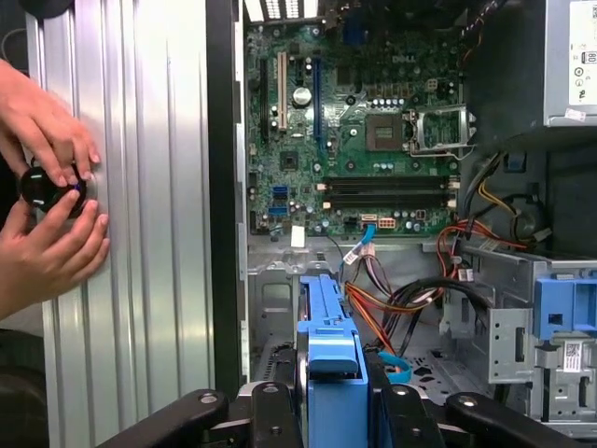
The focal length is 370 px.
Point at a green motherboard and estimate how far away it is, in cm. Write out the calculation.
Location: (354, 122)
Endpoints: (354, 45), (354, 234)
Size in the image = 234 - 45 = 189 px
True size: about 21.8 cm
Depth = focal length * true size / size in the image = 370 * 21.8 / 189 = 42.7 cm
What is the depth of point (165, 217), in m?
0.455
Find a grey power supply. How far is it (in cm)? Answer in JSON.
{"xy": [571, 61], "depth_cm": 28.0}
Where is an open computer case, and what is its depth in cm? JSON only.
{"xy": [225, 187], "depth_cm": 27.8}
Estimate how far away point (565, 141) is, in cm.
35.1
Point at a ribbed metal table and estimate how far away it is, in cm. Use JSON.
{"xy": [141, 281], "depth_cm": 45.9}
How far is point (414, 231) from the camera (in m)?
0.433
